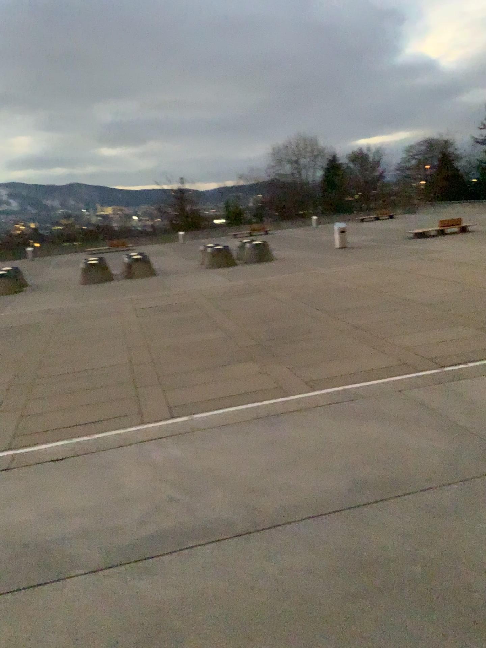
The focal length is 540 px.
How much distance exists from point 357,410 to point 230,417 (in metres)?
0.99

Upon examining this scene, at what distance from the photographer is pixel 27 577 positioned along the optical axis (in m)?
2.53

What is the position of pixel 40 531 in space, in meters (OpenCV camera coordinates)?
(-1.08, 1.15, 2.89)

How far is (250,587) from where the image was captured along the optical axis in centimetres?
231

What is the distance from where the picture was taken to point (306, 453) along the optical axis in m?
3.50

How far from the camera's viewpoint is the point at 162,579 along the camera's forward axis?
95.0 inches

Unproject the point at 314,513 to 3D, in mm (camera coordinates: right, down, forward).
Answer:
(374, 1023, 2795)

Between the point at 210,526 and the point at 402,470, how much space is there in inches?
45.9

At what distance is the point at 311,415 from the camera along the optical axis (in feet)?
13.6

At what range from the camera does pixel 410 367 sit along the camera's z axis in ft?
16.1

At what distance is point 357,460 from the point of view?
10.9 feet

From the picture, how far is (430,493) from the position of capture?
113 inches

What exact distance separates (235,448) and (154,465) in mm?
556

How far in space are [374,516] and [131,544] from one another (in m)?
1.23

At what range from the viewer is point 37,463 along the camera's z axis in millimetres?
3748

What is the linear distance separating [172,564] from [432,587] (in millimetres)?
1149

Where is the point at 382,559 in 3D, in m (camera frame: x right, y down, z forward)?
(0.62, 1.08, 2.39)
